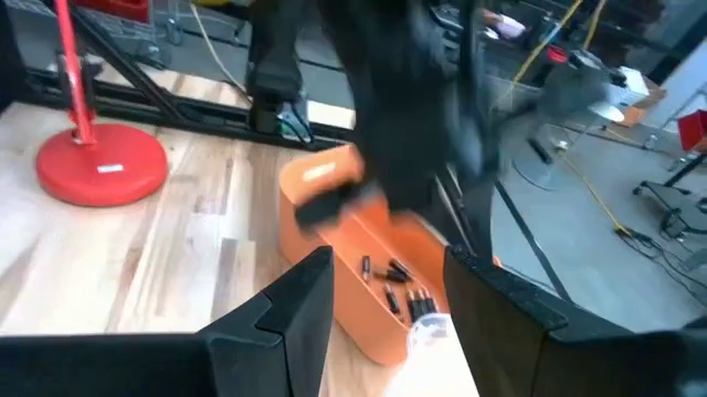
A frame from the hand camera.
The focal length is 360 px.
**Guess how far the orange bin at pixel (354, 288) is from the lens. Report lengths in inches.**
14.8 in.

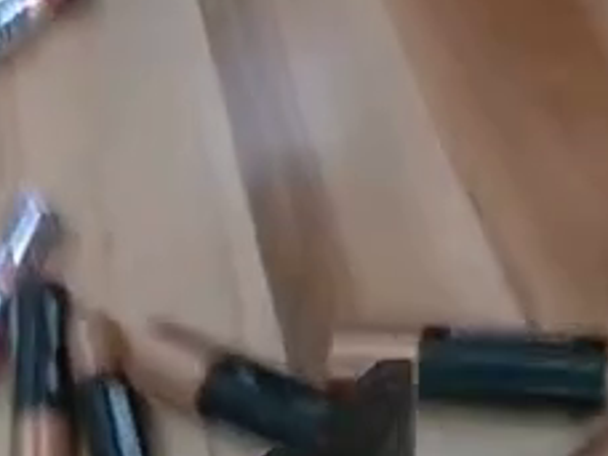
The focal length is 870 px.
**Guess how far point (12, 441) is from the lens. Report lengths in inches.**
6.6 in.

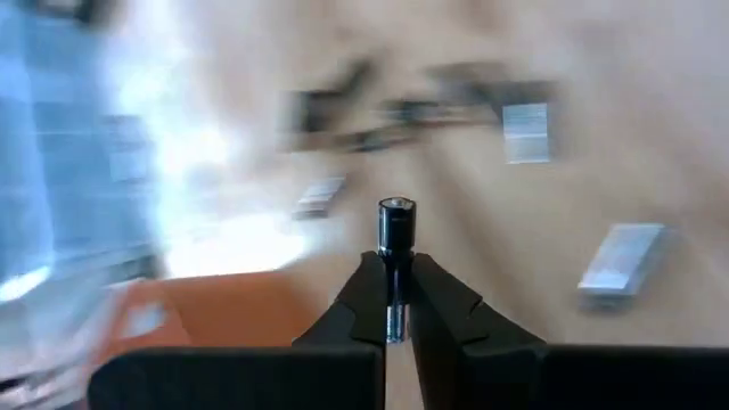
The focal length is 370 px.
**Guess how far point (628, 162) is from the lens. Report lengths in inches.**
7.1 in.

